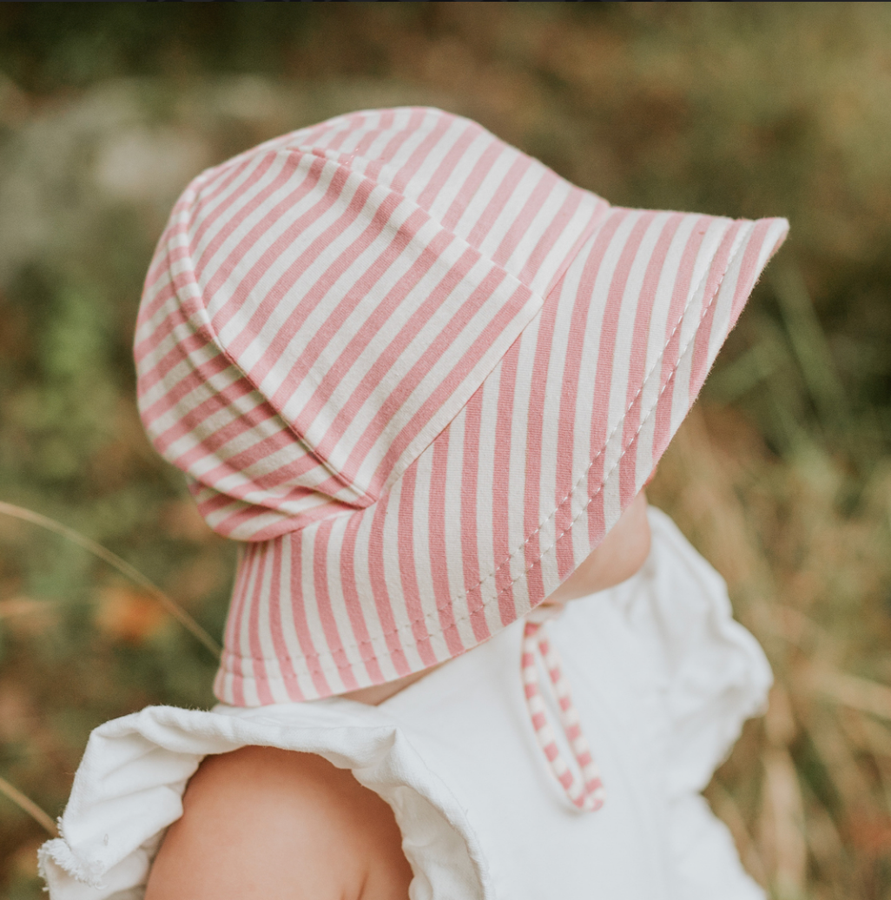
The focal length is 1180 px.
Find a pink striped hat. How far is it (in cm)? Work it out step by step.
Position in the image: (419, 382)
Endpoints: (216, 679), (783, 221)
Span in pixels = √((783 - 216)² + (679 - 221)²) = 729 px
True span ≈ 24.4 cm
Distance = focal length · true span / span in pixels = 1180 · 24.4 / 729 = 39.5 cm
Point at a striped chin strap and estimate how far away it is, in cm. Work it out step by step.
Position in the image: (569, 715)
Endpoints: (529, 614), (587, 811)
Span in pixels = √((587 - 529)² + (811 - 614)²) = 205 px
True span ≈ 7.9 cm
Distance = focal length · true span / span in pixels = 1180 · 7.9 / 205 = 45.5 cm
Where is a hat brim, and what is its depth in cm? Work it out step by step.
Position in the image: (503, 473)
Endpoints: (228, 702), (782, 221)
Span in pixels = √((782 - 228)² + (702 - 221)²) = 734 px
True span ≈ 24.0 cm
Distance = focal length · true span / span in pixels = 1180 · 24.0 / 734 = 38.6 cm
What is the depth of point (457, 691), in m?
0.449
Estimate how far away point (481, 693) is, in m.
0.454
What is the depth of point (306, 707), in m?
0.411
